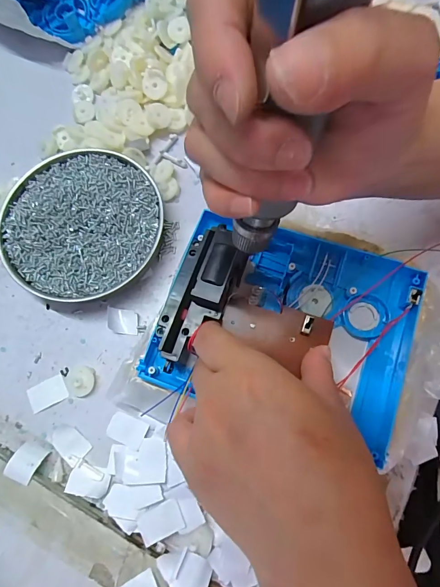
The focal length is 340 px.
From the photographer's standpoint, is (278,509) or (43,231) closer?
(278,509)

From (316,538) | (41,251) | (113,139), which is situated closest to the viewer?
(316,538)

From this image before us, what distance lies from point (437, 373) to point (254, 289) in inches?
5.14

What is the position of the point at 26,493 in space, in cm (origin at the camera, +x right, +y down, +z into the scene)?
(-13.7, 14.2, 23.5)

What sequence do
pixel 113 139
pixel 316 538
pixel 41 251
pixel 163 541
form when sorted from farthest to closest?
pixel 113 139, pixel 41 251, pixel 163 541, pixel 316 538

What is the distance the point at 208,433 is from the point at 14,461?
176mm

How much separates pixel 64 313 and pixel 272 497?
0.221 metres

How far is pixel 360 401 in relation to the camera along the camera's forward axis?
0.228 meters

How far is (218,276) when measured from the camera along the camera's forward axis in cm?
21.3

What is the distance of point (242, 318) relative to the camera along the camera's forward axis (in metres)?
0.238

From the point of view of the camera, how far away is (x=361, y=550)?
0.123m

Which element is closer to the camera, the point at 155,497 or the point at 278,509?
the point at 278,509

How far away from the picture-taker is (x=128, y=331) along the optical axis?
27.7cm

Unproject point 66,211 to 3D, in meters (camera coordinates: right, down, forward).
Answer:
(-0.128, -0.068, 0.281)

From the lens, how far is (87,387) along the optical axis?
0.262m

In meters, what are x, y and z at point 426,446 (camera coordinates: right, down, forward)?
(0.147, 0.109, 0.247)

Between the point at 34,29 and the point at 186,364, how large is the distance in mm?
355

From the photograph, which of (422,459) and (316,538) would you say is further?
(422,459)

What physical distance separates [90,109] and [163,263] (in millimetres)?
176

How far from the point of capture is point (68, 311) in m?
0.284

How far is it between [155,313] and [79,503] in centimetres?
14.6

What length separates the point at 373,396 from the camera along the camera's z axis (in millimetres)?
226

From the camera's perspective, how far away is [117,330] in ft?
0.906
